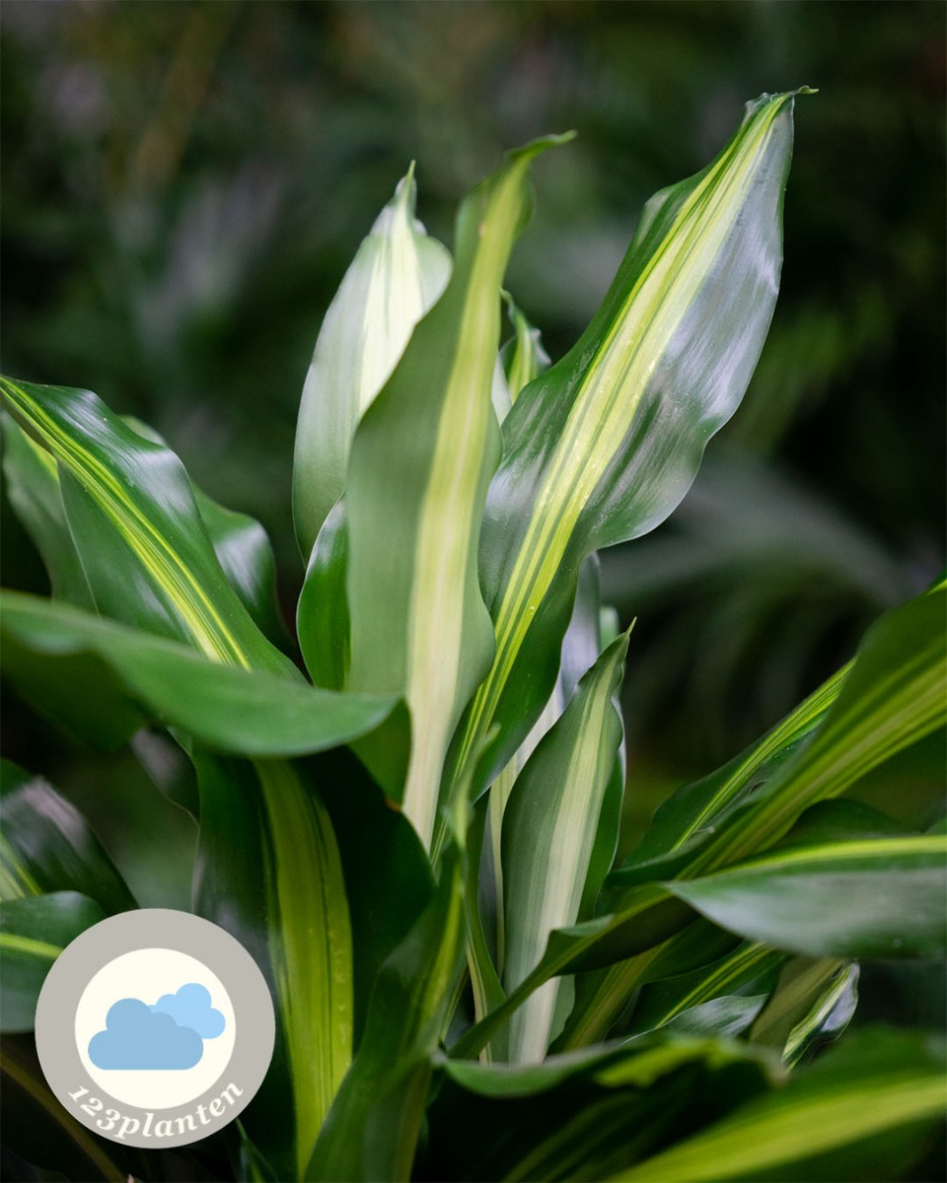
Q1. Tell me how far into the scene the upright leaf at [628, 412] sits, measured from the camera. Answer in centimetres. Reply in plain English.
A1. The camera is separated from the upright leaf at [628, 412] by 59.8 cm.

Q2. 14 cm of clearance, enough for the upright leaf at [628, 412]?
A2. Yep.

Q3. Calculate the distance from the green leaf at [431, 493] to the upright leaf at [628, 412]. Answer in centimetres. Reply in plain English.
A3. Between the green leaf at [431, 493] and the upright leaf at [628, 412], the distance is 11.5 cm.

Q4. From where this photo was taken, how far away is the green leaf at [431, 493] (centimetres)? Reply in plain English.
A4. The camera sees the green leaf at [431, 493] at a depth of 51.1 cm.

